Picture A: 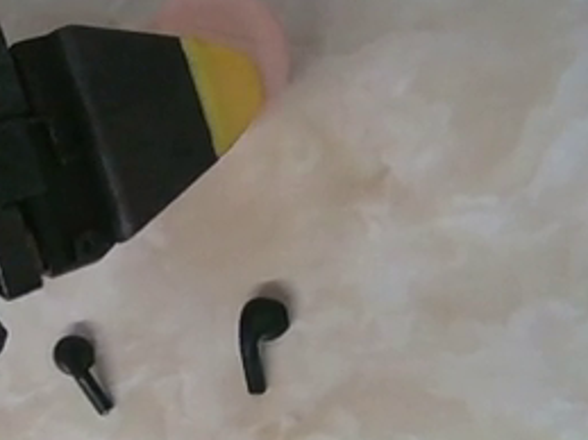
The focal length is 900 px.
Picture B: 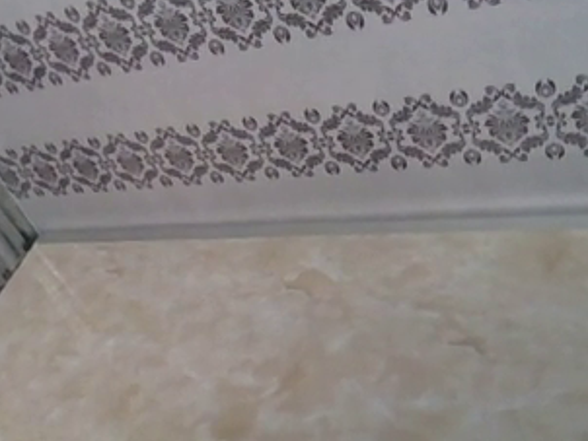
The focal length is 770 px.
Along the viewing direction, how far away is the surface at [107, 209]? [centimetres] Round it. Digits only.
83
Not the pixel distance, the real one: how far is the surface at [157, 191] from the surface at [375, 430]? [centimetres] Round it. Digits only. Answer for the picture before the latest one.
11
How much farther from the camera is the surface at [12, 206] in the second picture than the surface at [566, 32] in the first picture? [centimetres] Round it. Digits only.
59
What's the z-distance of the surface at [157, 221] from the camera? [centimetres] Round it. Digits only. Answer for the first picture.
33
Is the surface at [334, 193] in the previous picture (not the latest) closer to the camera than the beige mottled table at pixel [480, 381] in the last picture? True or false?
True
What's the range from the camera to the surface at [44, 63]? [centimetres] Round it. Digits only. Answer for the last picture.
71
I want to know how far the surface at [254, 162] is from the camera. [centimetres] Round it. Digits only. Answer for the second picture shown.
71
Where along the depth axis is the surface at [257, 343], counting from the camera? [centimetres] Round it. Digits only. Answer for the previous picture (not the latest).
30
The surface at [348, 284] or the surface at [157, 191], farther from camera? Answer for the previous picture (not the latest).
surface at [348, 284]
